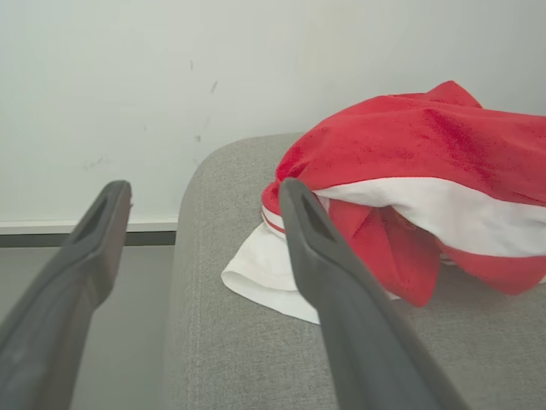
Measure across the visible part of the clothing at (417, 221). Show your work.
True size ≈ 14.8 cm
Edge pixels: (399, 95), (429, 300)
Apparent size = √((429 - 399)² + (300 - 95)²) = 207 px
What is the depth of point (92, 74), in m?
0.573
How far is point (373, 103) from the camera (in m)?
0.291
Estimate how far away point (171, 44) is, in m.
0.544
